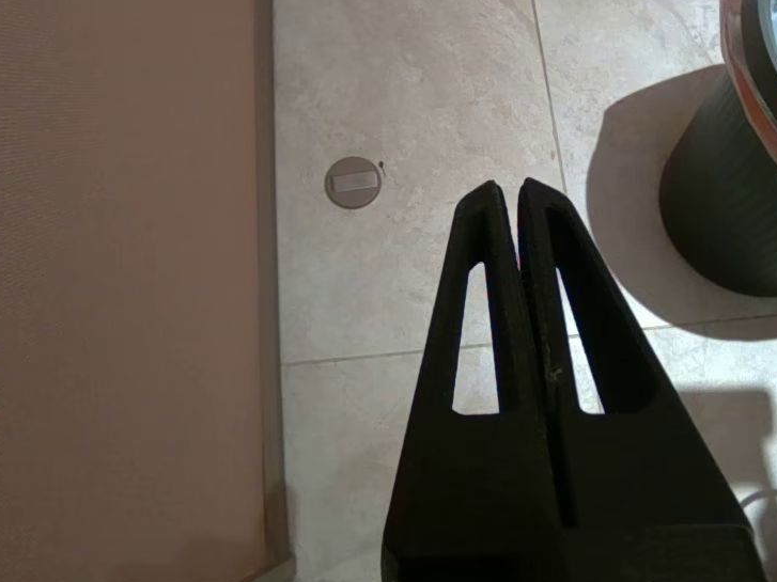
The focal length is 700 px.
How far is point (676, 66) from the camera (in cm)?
80.0
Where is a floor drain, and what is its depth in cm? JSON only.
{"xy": [356, 176], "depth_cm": 73.2}
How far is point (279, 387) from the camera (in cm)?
63.8
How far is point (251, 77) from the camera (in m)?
0.675
